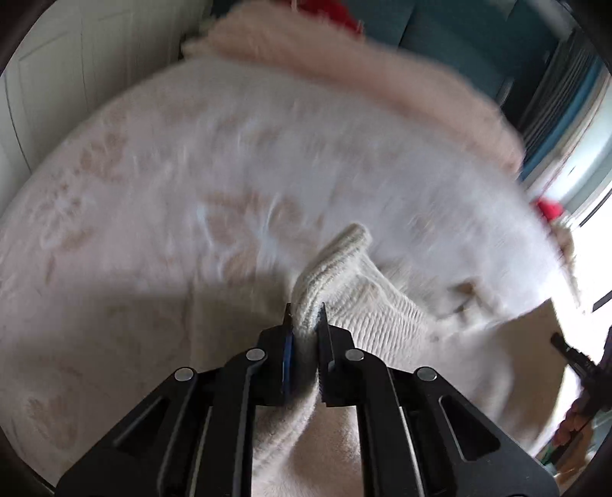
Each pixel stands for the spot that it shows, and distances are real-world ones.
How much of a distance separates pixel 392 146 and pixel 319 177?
245mm

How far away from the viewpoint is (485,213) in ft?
1.478

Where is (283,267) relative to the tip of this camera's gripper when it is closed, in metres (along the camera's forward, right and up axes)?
(0.080, -0.019, 0.020)

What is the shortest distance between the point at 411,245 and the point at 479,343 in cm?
15.9

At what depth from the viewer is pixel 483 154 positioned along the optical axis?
2.723ft

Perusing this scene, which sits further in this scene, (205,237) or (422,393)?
(205,237)

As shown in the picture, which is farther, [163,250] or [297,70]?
[297,70]

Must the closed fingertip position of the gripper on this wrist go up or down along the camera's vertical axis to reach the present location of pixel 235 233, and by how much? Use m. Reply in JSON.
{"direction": "up", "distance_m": 0.051}

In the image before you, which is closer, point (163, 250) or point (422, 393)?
point (422, 393)

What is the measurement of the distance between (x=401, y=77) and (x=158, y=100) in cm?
73.9

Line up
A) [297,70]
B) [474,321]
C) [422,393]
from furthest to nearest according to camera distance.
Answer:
[297,70]
[474,321]
[422,393]

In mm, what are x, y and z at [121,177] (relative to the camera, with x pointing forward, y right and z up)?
(205, -215, 86)

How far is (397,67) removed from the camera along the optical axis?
1.886ft

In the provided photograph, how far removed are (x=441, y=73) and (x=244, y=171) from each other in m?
0.913

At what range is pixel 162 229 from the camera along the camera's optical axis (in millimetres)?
192

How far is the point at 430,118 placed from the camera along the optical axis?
698mm

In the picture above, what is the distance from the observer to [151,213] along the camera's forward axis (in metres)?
0.197

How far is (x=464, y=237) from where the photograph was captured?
0.345 m

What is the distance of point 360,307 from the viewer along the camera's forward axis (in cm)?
18.8

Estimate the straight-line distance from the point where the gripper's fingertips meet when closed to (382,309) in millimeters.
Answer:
98

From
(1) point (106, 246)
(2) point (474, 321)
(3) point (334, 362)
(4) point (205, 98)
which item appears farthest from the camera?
(4) point (205, 98)

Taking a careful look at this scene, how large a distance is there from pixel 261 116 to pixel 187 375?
0.393m

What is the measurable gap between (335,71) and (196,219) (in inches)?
26.15

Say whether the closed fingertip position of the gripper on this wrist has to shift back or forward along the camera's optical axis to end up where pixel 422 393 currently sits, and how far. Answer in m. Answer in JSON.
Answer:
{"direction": "back", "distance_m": 0.075}

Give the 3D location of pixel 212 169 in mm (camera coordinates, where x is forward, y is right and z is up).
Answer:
(250, -108, 94)

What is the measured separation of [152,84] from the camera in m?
0.342

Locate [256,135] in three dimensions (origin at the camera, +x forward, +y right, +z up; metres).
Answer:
(0.312, -0.070, 0.169)
